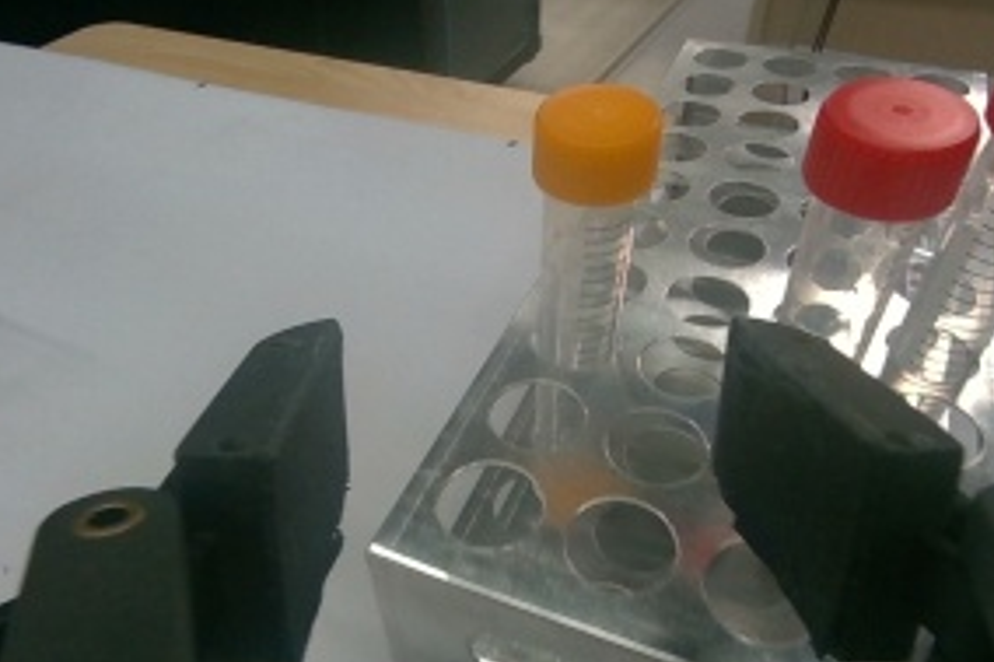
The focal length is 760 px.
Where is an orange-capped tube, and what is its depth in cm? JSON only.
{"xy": [600, 124], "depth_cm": 12.1}
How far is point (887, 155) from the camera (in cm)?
10.0
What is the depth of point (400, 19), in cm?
143.7
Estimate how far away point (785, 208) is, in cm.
20.1
